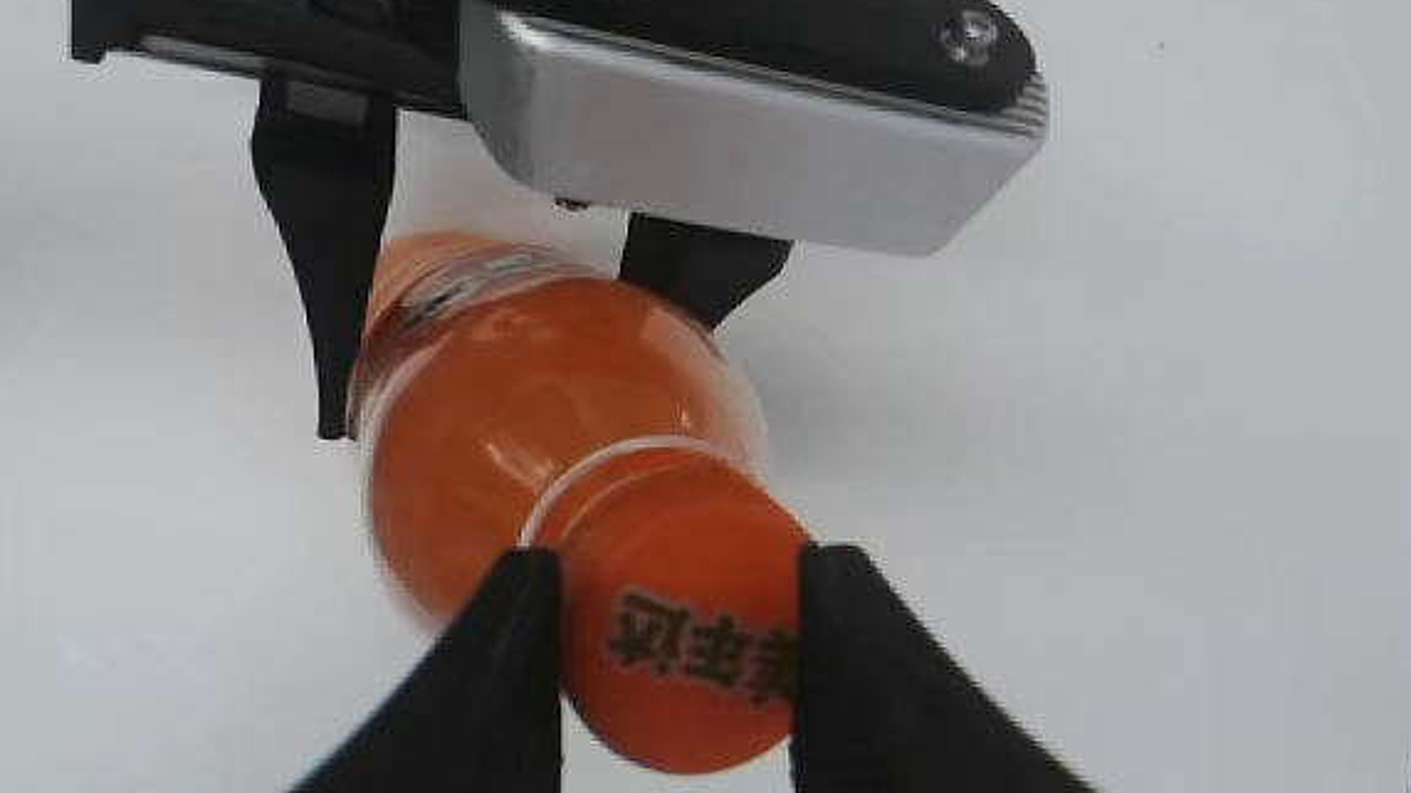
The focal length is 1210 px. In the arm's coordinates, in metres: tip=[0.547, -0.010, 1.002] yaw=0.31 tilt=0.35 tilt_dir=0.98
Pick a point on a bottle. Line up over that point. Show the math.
Bottle: pixel (537, 406)
Spot straight below the gripper: (683, 645)
Offset right in the image ~ -0.007 m
Offset up in the image ~ 0.016 m
Image right, in the arm's axes = (cos(yaw), sin(yaw)) = (cos(0.31), sin(0.31)) = (0.952, 0.305)
Image up, in the arm's axes = (-sin(yaw), cos(yaw)) = (-0.305, 0.952)
Move = offset right * image right + offset up * image up = -0.007 * (0.952, 0.305) + 0.016 * (-0.305, 0.952) = (-0.012, 0.013) m
New position = tip + move = (0.547, -0.010) + (-0.012, 0.013) = (0.535, 0.003) m
Length of the move = sqrt((-0.012)**2 + 0.013**2) = 0.018 m
Lined up before the move (within 0.02 m)? 0.018 < 0.02, so yes
